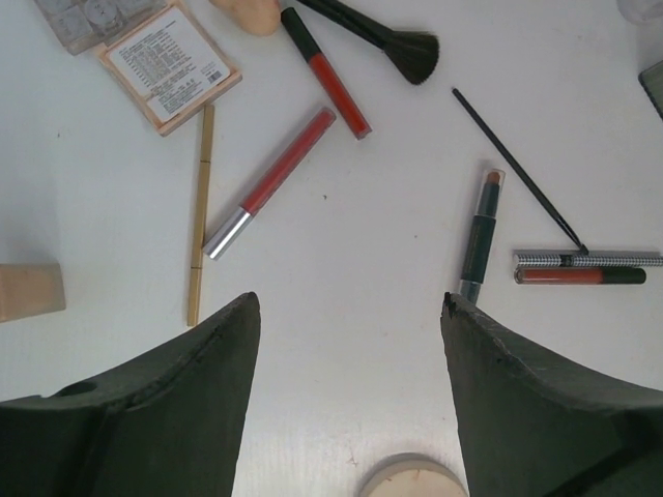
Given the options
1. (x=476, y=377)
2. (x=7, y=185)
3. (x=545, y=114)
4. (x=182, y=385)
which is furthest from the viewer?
(x=545, y=114)

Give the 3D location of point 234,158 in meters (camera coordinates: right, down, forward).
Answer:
(-0.068, -0.063, 0.318)

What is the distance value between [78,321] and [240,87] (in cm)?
19.5

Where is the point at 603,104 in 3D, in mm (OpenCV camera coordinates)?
(218, -116, 344)

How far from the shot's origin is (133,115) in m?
0.31

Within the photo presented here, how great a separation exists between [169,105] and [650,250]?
38.1 centimetres

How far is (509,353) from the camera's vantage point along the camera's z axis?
90 mm

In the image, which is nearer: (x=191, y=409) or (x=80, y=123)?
(x=191, y=409)

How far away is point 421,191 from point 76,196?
24.0 centimetres

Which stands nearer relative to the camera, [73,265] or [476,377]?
[476,377]

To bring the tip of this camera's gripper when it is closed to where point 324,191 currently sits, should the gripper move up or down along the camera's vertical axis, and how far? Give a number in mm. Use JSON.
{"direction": "up", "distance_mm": 60}

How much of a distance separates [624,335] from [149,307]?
35.9 centimetres

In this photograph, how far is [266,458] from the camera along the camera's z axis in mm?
313

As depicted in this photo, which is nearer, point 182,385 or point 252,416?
point 182,385

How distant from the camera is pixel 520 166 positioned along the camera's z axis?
0.33 metres

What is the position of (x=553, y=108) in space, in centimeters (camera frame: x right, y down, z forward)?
(17.5, -11.0, 34.0)

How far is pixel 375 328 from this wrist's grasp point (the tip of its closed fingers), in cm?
18.0

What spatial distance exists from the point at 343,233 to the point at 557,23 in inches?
9.48

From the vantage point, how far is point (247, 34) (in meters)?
0.32

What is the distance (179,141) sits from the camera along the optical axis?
1.034 feet

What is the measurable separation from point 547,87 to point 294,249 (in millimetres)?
234

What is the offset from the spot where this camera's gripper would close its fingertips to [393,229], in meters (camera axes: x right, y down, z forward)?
(0.039, -0.032, 0.177)

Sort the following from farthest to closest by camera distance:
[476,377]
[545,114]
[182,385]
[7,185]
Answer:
[545,114], [7,185], [476,377], [182,385]

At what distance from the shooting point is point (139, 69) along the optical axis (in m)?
0.30

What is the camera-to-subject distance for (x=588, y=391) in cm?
6.6

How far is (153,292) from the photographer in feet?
1.02

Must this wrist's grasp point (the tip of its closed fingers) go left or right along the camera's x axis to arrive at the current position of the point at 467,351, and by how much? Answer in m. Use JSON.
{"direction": "right", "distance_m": 0.028}
